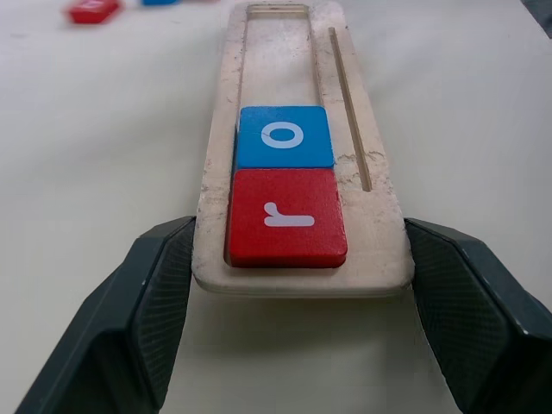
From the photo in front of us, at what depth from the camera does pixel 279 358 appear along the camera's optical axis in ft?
0.280

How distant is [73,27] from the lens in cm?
22.6

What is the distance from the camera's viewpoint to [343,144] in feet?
0.389

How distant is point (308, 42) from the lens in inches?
6.74

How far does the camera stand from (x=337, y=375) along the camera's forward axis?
0.271 feet

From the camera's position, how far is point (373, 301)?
0.304 feet

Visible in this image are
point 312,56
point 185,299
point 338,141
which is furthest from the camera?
point 312,56

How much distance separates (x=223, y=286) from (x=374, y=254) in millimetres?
40

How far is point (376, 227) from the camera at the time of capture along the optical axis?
0.315 feet

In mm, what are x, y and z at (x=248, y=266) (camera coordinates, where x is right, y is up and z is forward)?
(-7, -15, 86)

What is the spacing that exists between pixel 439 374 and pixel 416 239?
33 millimetres

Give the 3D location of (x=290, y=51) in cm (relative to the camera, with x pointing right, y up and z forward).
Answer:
(0.7, 7.8, 16.6)

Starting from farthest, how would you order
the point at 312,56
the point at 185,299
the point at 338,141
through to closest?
1. the point at 312,56
2. the point at 338,141
3. the point at 185,299

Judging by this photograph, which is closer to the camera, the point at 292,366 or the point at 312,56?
the point at 292,366

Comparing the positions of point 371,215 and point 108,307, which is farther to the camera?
point 371,215

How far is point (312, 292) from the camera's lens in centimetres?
8.6

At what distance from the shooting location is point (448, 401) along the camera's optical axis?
0.076 metres

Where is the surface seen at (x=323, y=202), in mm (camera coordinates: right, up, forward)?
(13, 2, 92)

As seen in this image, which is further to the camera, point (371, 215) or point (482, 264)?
point (371, 215)

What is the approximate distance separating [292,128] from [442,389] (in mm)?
85

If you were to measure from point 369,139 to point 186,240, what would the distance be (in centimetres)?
7.2

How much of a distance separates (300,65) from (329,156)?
75 mm

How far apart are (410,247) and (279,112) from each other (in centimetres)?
6.4
